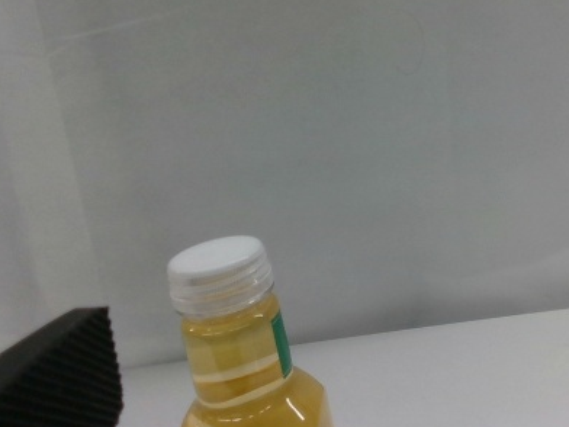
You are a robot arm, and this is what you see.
Please say if the yellow bottle at pixel (240, 349) is on the left or right of the tool. Format: JSON
=> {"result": "left"}
Report the distance the yellow bottle at pixel (240, 349) lies ahead of the fingertips along the gripper's heading. I need it in centimetres. Roughly is fine. Format: JSON
=> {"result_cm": 11}
